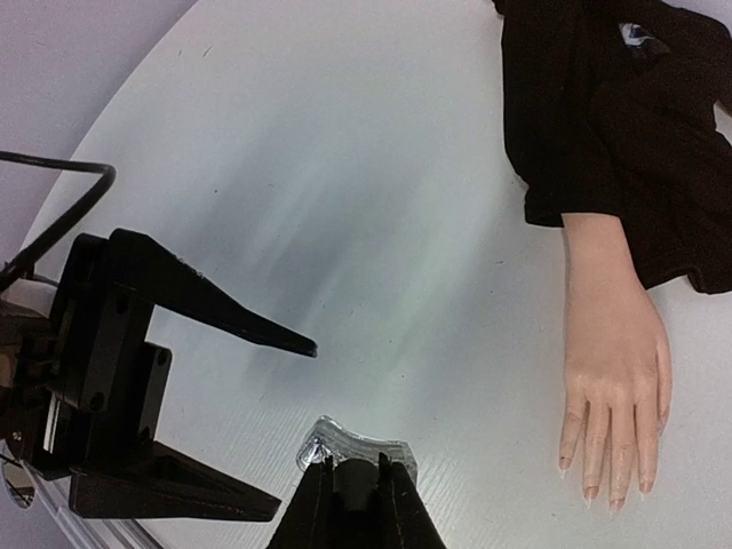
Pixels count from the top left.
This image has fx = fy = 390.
Looking at this photo, what's the depth of the black sleeve fabric near (x=607, y=126)?
(1) 0.05 meters (2) 0.11 meters (3) 0.25 meters
3
I'm checking: the surface at (x=204, y=458) further than 0.4 meters from the camera?
(1) No (2) Yes
1
the surface at (x=212, y=278) vs the surface at (x=683, y=326), which is further away
(1) the surface at (x=683, y=326) (2) the surface at (x=212, y=278)
2
For this image, determine the depth of the surface at (x=496, y=143).
(1) 0.70 meters (2) 0.32 meters
2
Give the range difference of the surface at (x=215, y=20) relative to the surface at (x=506, y=17).
(1) 0.13 meters (2) 0.18 meters
2
What's the camera's distance to the surface at (x=668, y=341)?
(1) 0.13 meters (2) 0.22 meters
2
